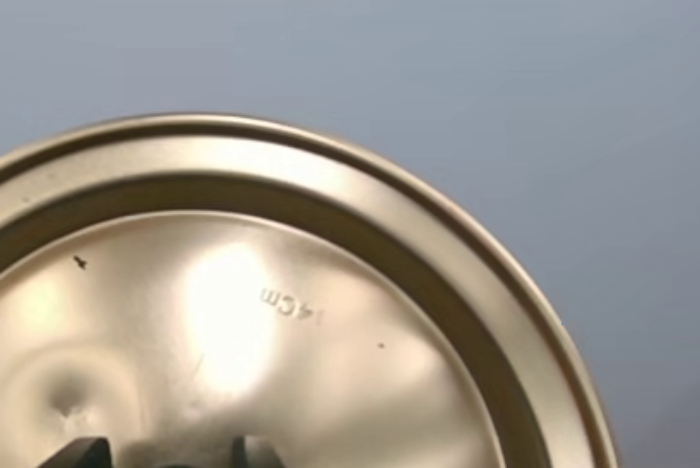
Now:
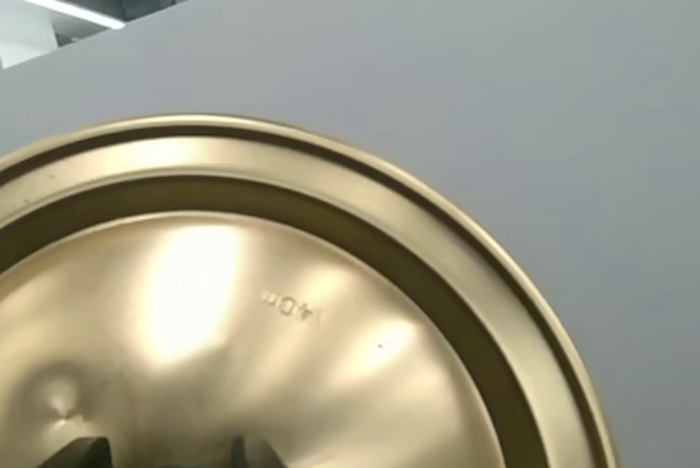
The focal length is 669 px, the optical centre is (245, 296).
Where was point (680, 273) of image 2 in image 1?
[409, 157]
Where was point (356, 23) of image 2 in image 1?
out of view
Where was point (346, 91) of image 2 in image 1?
out of view
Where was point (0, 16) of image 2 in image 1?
out of view
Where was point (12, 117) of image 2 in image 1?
out of view
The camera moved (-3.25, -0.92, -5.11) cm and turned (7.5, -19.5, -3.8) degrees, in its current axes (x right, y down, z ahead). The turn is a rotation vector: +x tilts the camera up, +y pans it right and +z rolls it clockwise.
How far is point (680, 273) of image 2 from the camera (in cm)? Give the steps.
Match in image 1: (409, 157)
Lens distortion: small
Without the rotation = (409, 157) rotated by (-7.5, 19.5, 3.8) degrees = (686, 253)
Parallax in y = 253 − 273 = -20 px
Pixels from centre = 253 − 296 = -43 px
Depth = (focal length × move down − pixels from centre × move ahead) ÷ parallax = (669 × (-0.92) − (-43) × (-5.11)) ÷ (-20) = (-615.48 − 219.73) ÷ (-20) = -835.21 ÷ (-20) = 41.8 cm
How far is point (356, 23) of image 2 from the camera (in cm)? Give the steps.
Match in image 1: out of view, so can't triangulate
Estimated depth ≈ 44.4 cm
